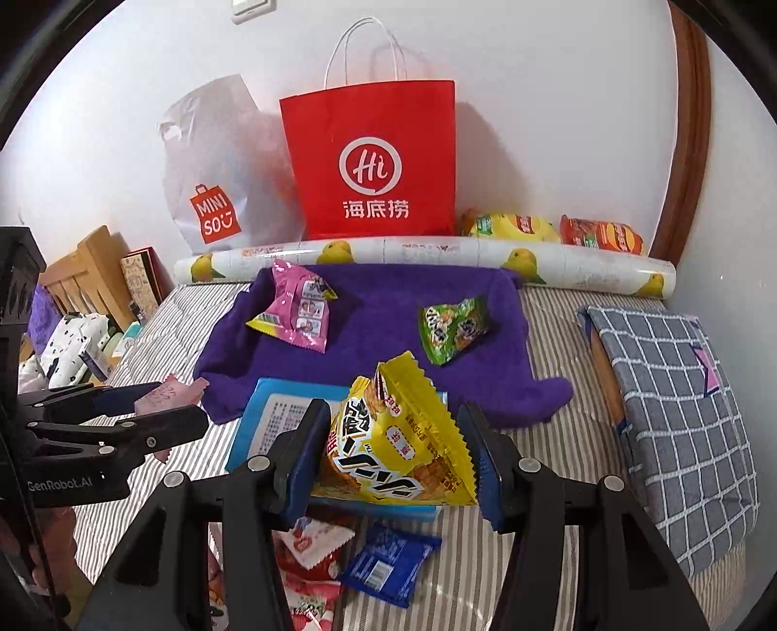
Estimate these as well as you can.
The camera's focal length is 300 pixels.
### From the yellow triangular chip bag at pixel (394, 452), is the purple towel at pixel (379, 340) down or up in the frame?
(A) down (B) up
B

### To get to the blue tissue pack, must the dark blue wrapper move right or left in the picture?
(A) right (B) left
B

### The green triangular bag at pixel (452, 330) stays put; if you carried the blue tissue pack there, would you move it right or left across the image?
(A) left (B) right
B

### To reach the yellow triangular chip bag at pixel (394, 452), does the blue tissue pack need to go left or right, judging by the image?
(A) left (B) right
B

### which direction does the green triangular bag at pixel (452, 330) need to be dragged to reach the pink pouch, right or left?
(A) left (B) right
A

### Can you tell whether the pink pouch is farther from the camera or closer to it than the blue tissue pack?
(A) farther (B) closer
A

